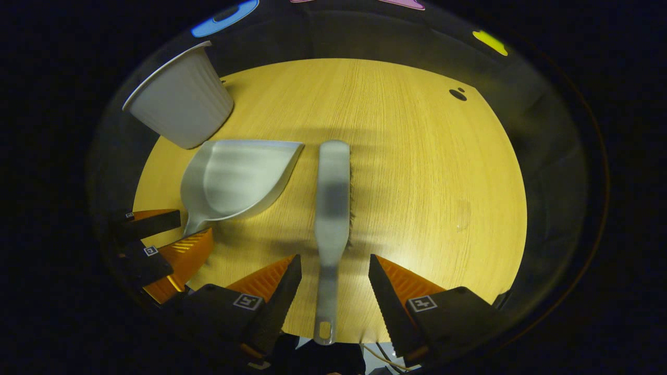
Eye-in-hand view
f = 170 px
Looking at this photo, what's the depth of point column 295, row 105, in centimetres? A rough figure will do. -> 27 centimeters
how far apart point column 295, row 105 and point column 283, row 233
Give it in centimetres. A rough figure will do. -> 25 centimeters
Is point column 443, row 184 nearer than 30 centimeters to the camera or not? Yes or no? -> yes
